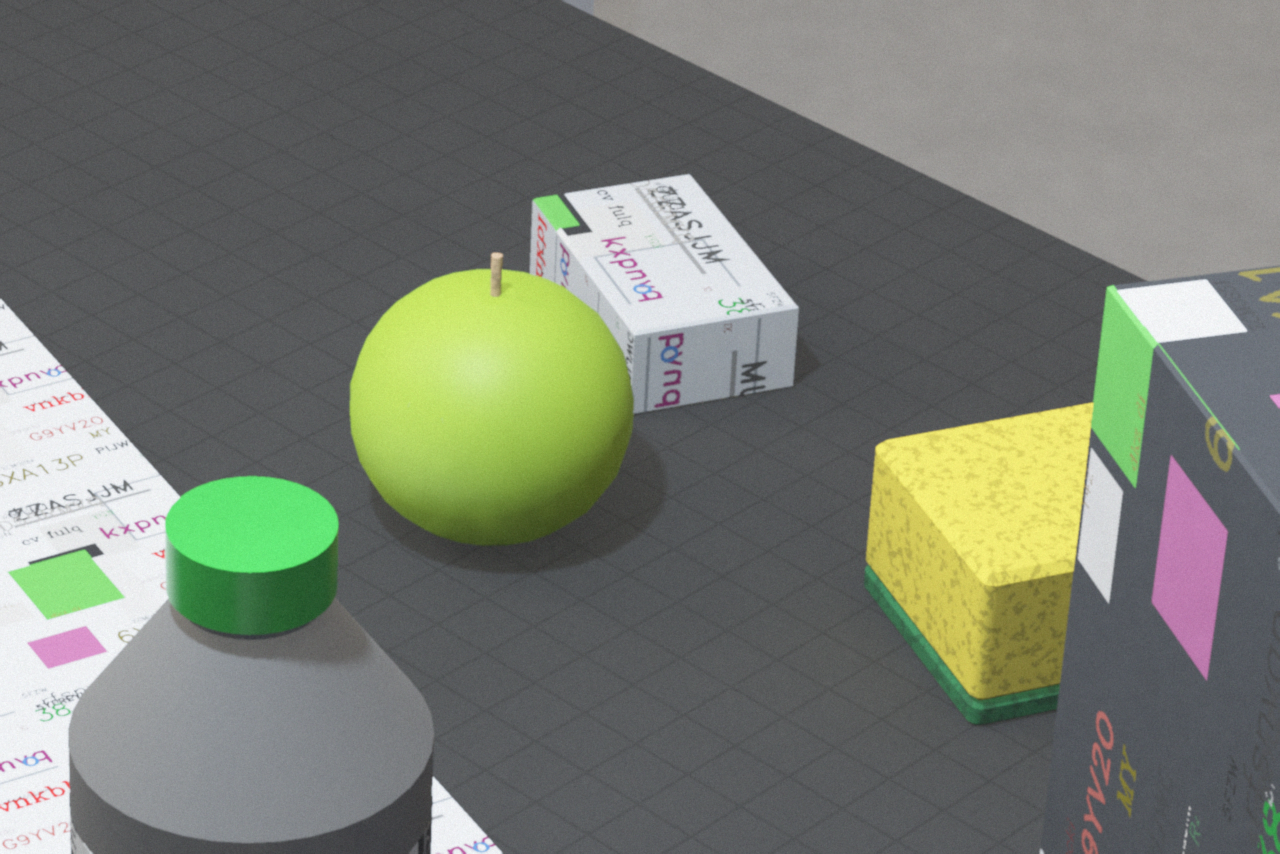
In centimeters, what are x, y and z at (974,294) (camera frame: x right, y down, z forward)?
(8.5, -3.4, 114.6)

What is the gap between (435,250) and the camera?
1152 mm

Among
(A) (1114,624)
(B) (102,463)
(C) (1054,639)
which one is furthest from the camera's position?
(B) (102,463)

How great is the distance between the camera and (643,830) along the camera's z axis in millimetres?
950

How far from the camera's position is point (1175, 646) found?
31.21 inches

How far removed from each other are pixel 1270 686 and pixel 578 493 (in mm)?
290

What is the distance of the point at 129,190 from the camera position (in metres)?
1.171

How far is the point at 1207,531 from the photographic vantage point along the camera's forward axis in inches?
30.43

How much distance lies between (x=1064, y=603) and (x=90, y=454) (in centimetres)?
24.0

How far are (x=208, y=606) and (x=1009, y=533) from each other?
0.260 meters

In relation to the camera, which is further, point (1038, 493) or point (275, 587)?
point (1038, 493)

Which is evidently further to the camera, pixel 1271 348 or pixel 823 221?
pixel 823 221

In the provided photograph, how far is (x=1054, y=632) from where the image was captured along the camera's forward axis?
3.217 feet

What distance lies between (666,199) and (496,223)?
0.056 metres

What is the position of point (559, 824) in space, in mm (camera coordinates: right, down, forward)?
(-17, 84, 951)

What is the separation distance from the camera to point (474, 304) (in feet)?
3.326

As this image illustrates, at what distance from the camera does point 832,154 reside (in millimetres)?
1206

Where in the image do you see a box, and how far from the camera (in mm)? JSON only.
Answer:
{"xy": [670, 289], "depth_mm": 1094}
